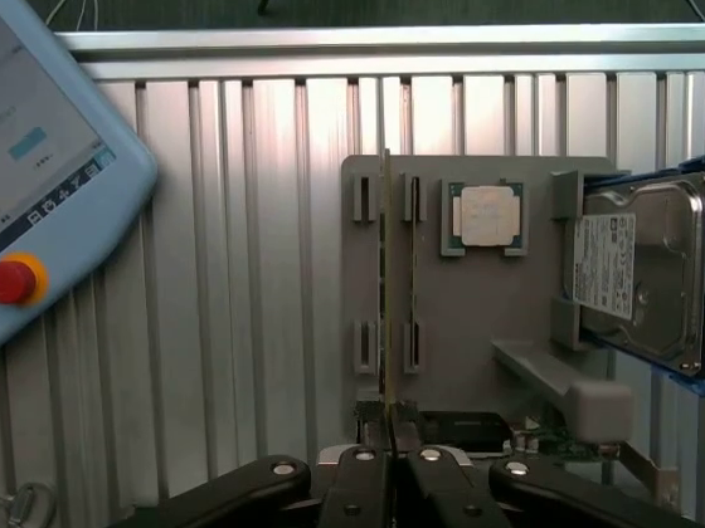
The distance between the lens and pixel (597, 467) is 0.393 metres.
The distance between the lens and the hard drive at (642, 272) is 0.270 metres.
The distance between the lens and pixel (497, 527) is 0.077 metres.
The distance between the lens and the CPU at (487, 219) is 0.357 metres.
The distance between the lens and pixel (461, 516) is 0.081 metres.
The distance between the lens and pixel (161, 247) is 0.374 metres.
